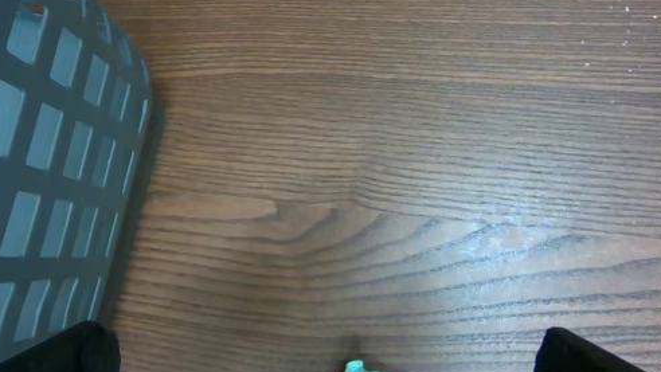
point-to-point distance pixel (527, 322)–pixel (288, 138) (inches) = 7.2
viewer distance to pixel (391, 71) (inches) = 11.4
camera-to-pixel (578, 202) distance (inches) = 10.3
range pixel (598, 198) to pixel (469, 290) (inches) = 3.7
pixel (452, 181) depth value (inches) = 10.7
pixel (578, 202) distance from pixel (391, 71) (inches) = 5.5
